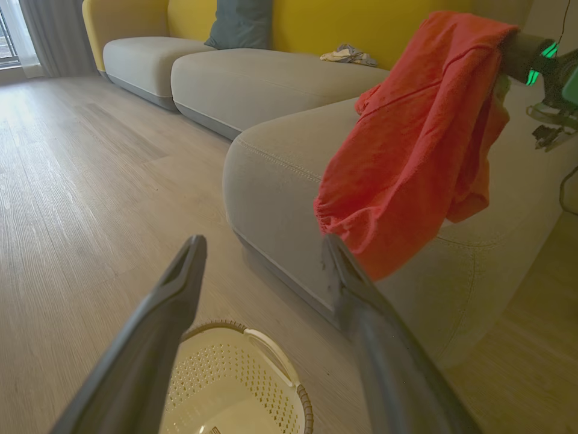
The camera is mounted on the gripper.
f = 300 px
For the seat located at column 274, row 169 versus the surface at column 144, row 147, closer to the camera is the seat located at column 274, row 169.
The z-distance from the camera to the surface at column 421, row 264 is 388 mm.
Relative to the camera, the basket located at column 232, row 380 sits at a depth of 524 mm.
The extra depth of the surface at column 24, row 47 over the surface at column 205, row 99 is 1131 mm.
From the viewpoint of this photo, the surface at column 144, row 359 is 61 mm away.
